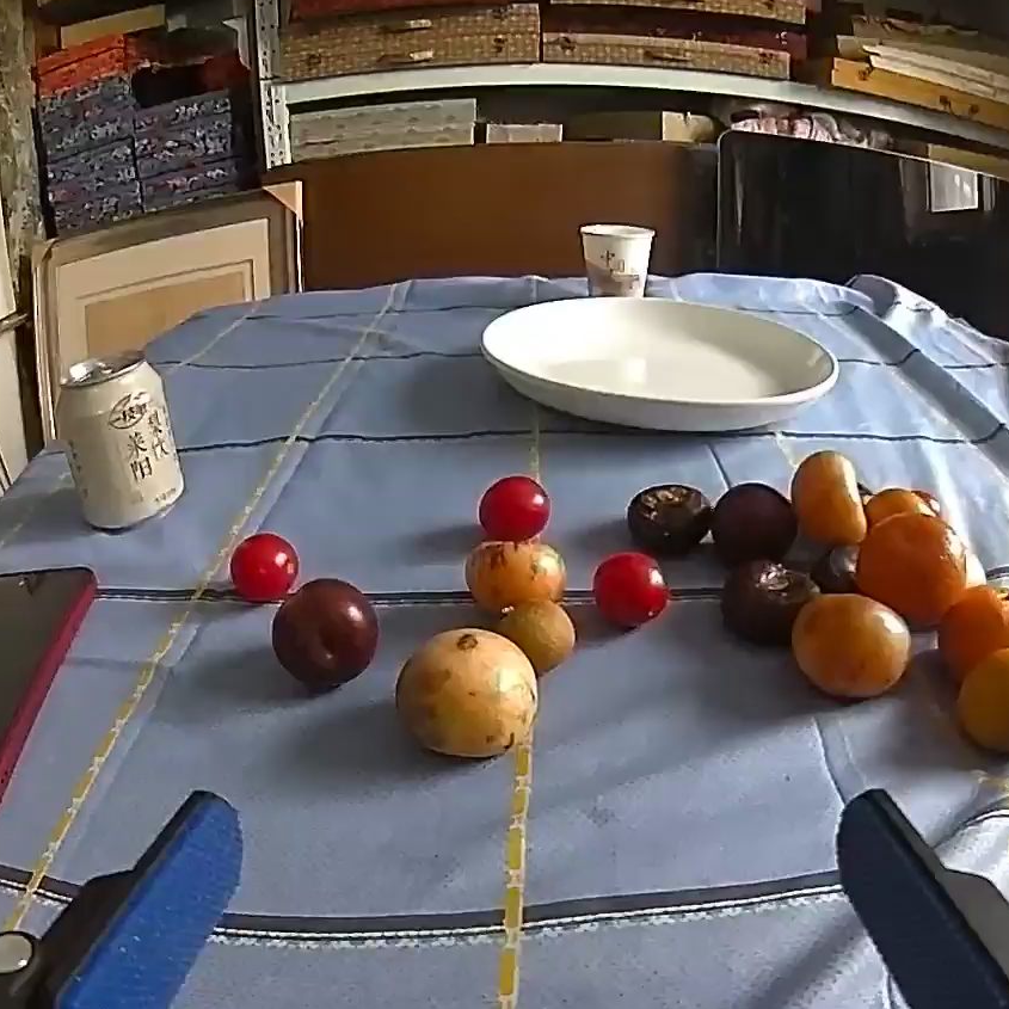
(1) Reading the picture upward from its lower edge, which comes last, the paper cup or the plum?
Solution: the paper cup
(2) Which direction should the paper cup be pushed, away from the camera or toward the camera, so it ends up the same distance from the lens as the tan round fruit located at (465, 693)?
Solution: toward the camera
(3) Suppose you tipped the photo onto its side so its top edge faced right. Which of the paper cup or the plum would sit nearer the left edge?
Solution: the plum
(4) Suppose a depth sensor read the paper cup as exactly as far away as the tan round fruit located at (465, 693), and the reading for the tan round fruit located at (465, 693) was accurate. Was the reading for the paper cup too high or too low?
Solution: too low
